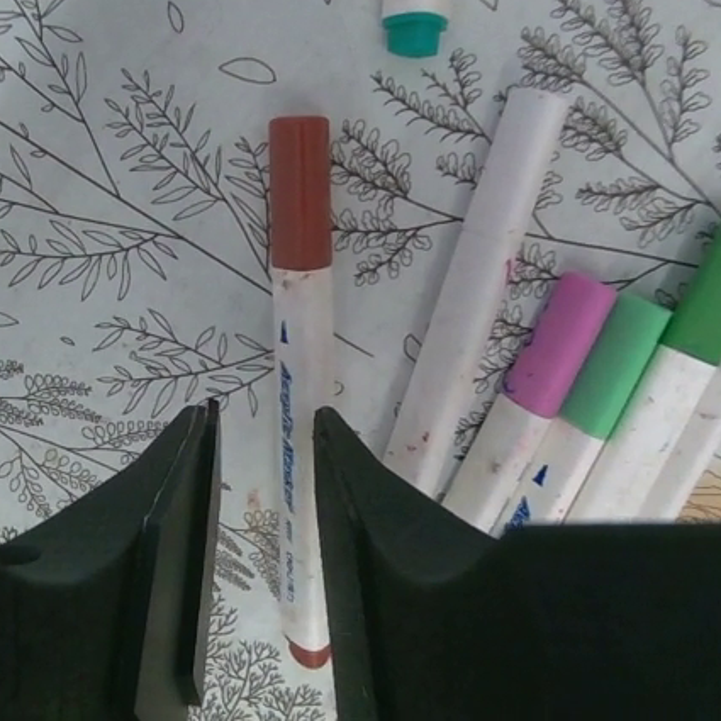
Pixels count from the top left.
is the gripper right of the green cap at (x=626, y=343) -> Nope
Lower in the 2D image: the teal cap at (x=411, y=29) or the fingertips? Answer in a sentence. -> In the 2D image, the fingertips appear lower than the teal cap at (x=411, y=29).
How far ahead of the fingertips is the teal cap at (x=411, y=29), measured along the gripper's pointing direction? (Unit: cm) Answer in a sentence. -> Ignoring sideways offset, the teal cap at (x=411, y=29) is ahead of the fingertips along the gripper's pointing direction by 5.2 centimeters.
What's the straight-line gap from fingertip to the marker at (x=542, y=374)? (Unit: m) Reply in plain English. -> Straight-line range from the fingertips to the marker at (x=542, y=374): 0.060 meters.
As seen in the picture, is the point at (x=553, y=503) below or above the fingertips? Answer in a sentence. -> In the picture, the point at (x=553, y=503) is below the fingertips.
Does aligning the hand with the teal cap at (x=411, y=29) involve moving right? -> Yep
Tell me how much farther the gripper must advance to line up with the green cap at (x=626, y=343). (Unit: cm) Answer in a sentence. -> Ignoring sideways offset, the green cap at (x=626, y=343) is ahead of the fingertips along the gripper's pointing direction by 1.2 centimeters.
